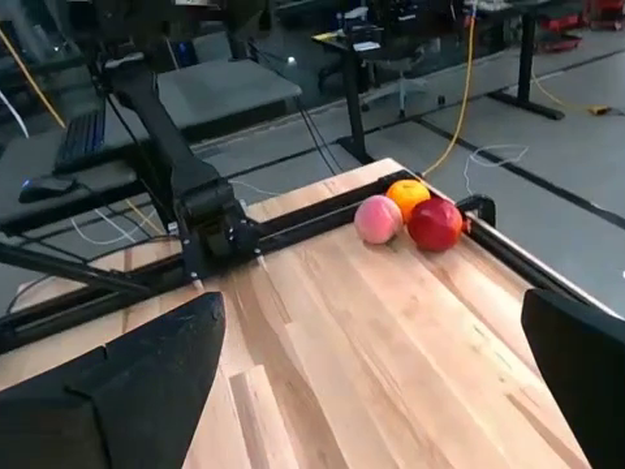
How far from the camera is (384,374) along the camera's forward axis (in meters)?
0.486

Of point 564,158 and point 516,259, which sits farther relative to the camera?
point 564,158

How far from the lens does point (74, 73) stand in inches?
124.76

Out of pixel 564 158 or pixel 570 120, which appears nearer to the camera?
pixel 564 158

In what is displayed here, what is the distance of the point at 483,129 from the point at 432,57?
3.897ft

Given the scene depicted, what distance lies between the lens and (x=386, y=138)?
3.173 meters

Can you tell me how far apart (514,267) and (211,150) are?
10.660 feet

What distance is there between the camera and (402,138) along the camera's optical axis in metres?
3.116

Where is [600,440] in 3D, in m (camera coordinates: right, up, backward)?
(0.055, -0.040, -0.077)

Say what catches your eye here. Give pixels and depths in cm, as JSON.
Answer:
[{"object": "dark red apple", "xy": [435, 224], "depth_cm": 61.1}]

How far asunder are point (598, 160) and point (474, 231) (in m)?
2.268

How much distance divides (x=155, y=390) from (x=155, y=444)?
10mm

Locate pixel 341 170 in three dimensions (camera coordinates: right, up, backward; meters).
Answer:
(0.203, 0.434, -2.845)

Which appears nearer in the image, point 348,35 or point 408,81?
point 348,35

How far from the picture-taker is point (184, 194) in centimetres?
62.2

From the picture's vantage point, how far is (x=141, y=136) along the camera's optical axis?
3.082ft

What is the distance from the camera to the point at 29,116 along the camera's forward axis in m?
3.209

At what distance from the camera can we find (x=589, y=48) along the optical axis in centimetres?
397.8
